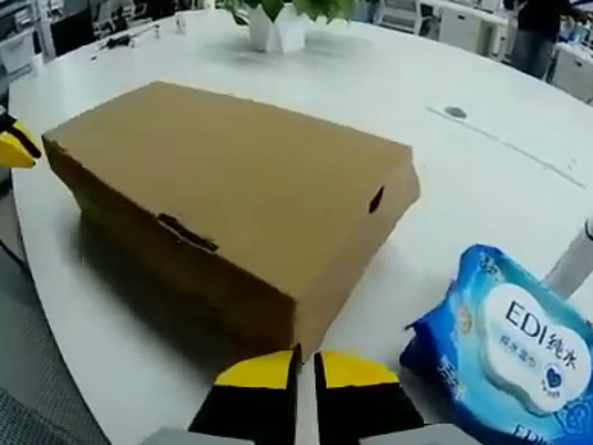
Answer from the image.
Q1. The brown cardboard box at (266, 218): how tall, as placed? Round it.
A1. 0.10 m.

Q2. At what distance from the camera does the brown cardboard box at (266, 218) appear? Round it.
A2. 0.15 m.

